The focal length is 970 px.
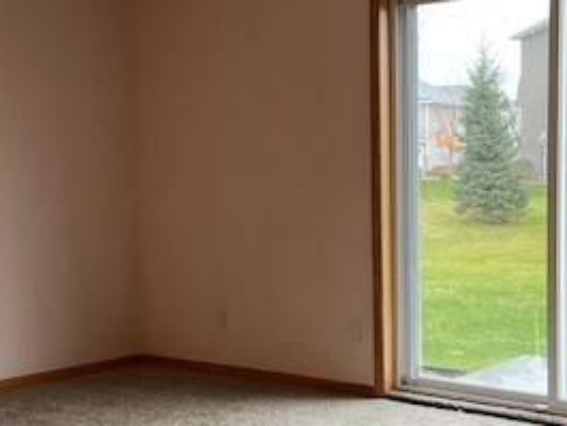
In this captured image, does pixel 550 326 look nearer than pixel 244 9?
Yes

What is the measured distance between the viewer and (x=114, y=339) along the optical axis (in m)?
6.00

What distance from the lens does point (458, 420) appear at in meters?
4.34

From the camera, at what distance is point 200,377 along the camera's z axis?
5.53 metres

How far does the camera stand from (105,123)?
5.97 metres

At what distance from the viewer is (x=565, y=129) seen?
4296mm

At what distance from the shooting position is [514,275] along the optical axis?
4.51 m

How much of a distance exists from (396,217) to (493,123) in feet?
2.30

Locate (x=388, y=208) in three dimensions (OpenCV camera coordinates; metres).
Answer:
(0.53, -0.02, 4.90)

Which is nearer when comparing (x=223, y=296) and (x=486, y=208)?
(x=486, y=208)

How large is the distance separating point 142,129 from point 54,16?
2.67 ft

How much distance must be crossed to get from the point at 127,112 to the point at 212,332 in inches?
57.1

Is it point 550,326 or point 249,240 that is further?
point 249,240

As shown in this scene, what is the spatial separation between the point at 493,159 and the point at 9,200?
2.65m

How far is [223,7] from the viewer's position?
18.3 feet

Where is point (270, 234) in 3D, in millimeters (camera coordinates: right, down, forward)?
(-64, 120, 5389)

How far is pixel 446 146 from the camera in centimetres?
481

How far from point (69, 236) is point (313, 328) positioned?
157 cm

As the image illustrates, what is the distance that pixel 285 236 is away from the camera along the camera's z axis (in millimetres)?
5320

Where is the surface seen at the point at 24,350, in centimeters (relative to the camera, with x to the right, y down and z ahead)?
(-142, 76, 556)

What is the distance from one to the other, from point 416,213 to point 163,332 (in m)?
1.90
